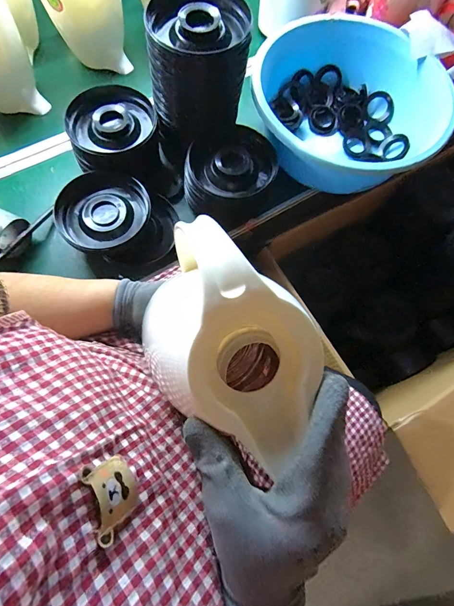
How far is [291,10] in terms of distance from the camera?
0.743m

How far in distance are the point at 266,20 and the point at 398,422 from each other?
3.088 feet

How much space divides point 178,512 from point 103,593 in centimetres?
6.6

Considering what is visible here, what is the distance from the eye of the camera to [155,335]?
1.115 feet

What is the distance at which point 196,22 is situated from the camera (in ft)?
1.546

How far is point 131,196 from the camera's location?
56.9 centimetres

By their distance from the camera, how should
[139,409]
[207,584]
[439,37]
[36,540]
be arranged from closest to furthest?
[36,540] → [207,584] → [139,409] → [439,37]

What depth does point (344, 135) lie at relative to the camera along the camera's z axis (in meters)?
0.710

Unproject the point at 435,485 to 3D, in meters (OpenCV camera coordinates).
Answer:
(0.373, 0.325, 0.581)

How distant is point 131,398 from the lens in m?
0.294

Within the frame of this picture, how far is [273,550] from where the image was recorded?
19.4 centimetres

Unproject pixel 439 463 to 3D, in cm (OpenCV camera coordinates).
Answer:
(38.4, 28.9, 58.7)

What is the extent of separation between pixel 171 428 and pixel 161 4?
1.951 ft

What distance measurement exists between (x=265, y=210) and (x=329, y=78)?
1.188ft

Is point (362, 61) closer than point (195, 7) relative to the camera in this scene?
No

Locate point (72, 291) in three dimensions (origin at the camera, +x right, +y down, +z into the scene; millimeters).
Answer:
(-192, -15, 404)

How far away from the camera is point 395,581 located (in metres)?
1.248

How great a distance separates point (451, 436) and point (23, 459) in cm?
66.9

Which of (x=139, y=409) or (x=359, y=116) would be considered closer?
(x=139, y=409)

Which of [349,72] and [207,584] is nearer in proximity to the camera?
[207,584]

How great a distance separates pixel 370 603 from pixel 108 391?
154.7cm

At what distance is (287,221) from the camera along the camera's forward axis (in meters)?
0.678

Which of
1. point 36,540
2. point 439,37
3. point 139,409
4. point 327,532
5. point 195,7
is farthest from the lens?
point 439,37
